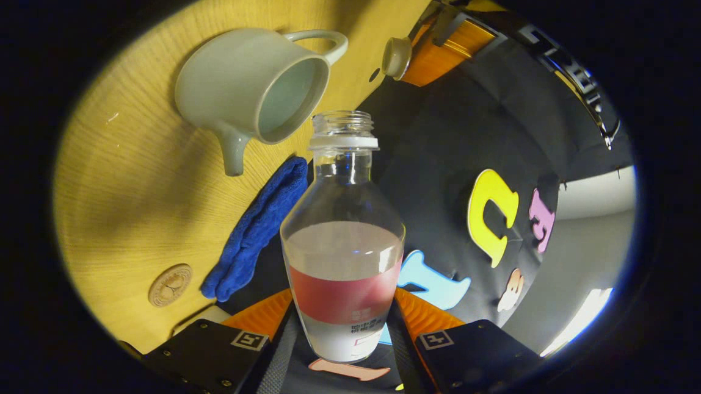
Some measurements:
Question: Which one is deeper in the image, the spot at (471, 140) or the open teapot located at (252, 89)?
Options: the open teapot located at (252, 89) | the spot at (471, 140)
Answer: the spot at (471, 140)

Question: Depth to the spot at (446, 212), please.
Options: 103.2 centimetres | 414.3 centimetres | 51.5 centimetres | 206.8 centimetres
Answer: 51.5 centimetres

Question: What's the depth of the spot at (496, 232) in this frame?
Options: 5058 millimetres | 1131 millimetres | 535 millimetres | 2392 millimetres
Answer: 535 millimetres

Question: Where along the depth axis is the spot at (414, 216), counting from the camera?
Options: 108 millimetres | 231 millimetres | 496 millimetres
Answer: 496 millimetres

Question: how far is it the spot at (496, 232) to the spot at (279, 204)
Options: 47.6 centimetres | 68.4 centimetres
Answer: 68.4 centimetres

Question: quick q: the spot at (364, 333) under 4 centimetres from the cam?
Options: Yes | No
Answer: No

